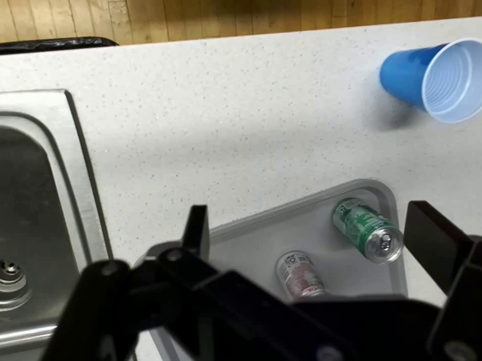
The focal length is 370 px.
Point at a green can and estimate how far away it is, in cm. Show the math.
Location: (361, 225)
Endpoints: (336, 207), (399, 256)
Span in pixels = sqrt((399 - 336)^2 + (256 - 207)^2) = 80 px
Actual span ≈ 10.9 cm
Distance = focal length * actual span / span in pixels = 370 * 10.9 / 80 = 50.4 cm
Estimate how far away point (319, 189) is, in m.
0.54
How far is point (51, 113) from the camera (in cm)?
44.1
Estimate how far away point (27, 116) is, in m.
0.44
